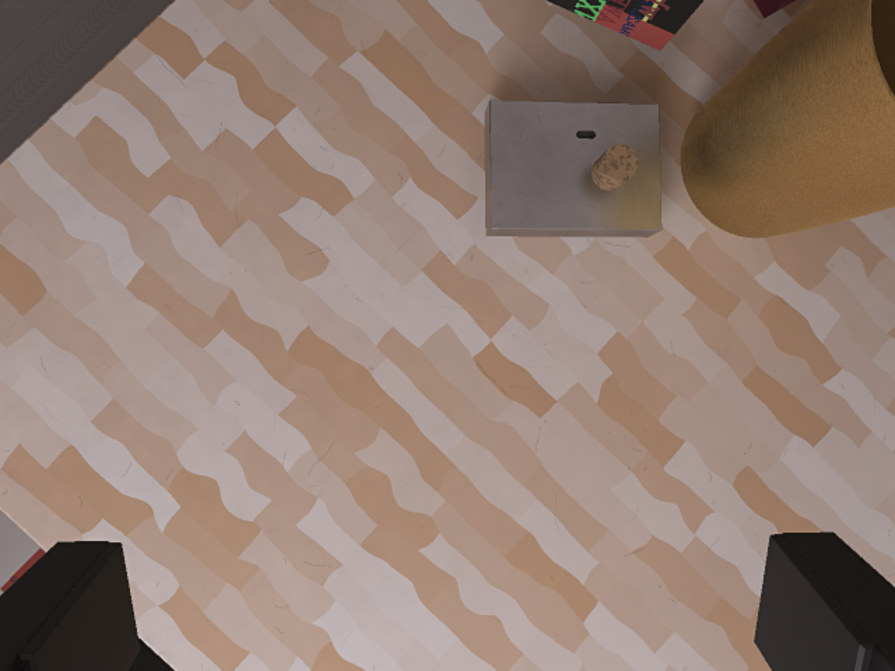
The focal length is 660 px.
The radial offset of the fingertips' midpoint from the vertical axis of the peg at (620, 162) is 16.6 centimetres.
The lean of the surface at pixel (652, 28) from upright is 0°.
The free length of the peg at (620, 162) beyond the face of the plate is 1.8 centimetres.
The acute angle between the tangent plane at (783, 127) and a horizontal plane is 89°.
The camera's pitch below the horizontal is 85°.
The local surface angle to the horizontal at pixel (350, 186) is 0°.
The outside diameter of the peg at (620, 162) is 1.8 centimetres.
